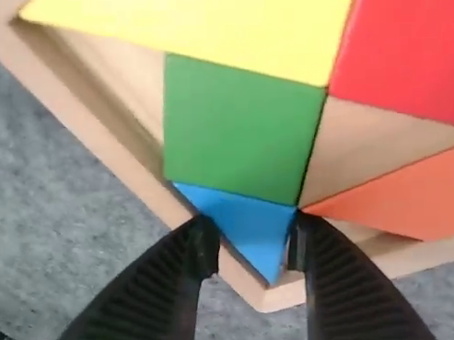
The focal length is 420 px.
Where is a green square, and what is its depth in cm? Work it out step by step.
Position in the image: (240, 127)
Endpoints: (165, 116), (310, 148)
Apparent size = √((310 − 165)² + (148 − 116)²) = 148 px
Physical size ≈ 4.1 cm
Depth = focal length × physical size / apparent size = 420 × 4.1 / 148 = 11.6 cm
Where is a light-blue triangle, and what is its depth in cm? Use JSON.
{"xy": [255, 224], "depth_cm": 13.6}
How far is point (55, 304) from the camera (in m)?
0.185
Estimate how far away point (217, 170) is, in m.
0.124
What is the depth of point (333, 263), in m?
0.103
